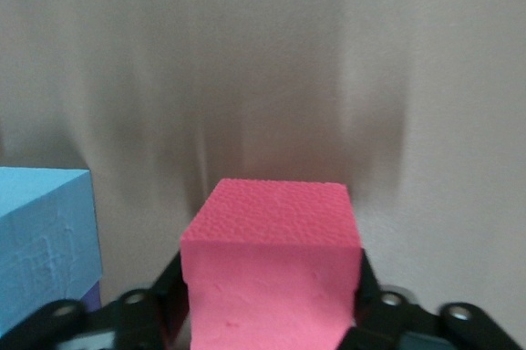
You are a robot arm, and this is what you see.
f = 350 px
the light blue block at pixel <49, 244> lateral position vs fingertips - left by 0.09m
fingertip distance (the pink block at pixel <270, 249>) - 0.05m
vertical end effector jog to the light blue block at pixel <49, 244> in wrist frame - up by 0.02m
